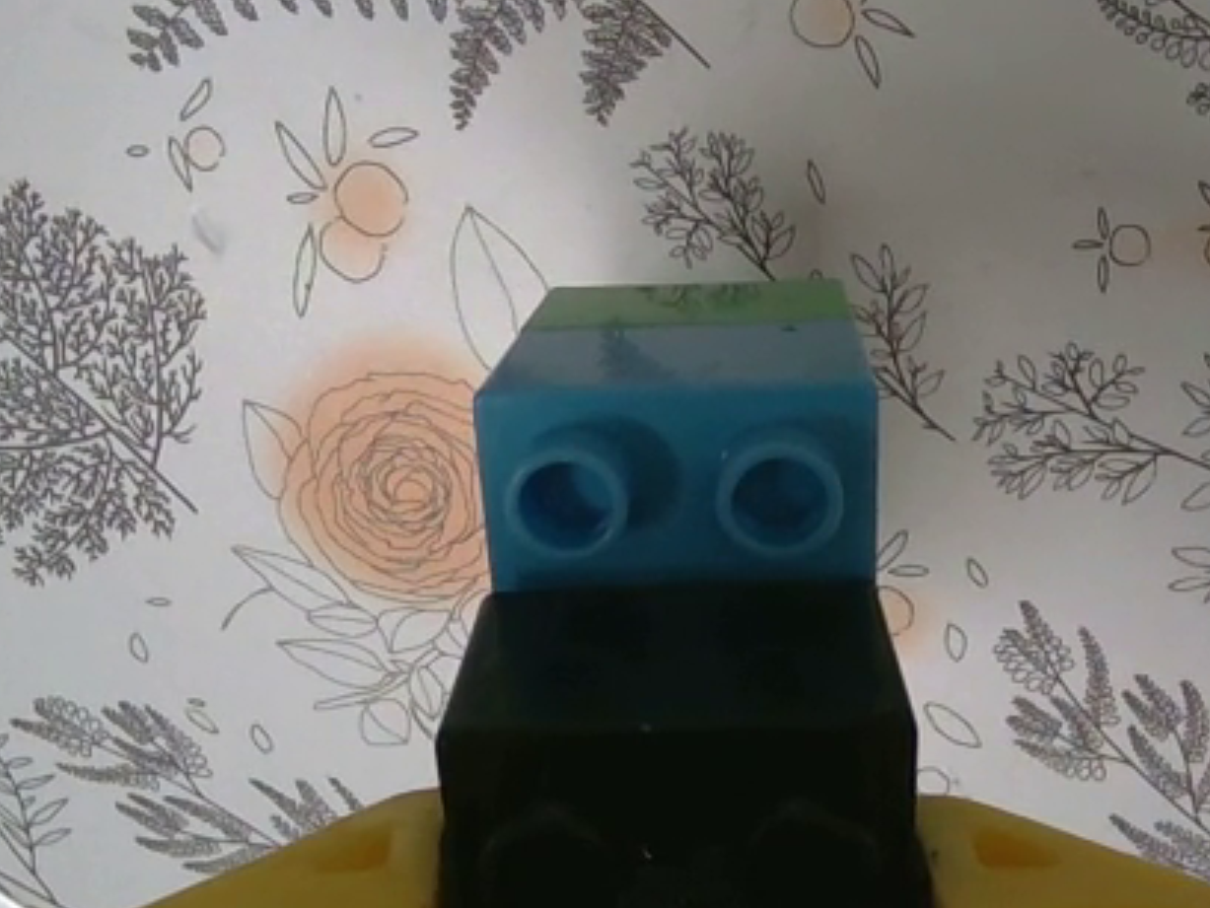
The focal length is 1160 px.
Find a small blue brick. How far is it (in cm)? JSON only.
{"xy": [652, 451], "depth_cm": 8.8}
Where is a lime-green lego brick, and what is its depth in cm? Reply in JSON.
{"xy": [717, 303], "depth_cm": 11.7}
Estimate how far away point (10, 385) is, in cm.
17.6
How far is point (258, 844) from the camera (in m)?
0.200
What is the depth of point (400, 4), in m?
0.154
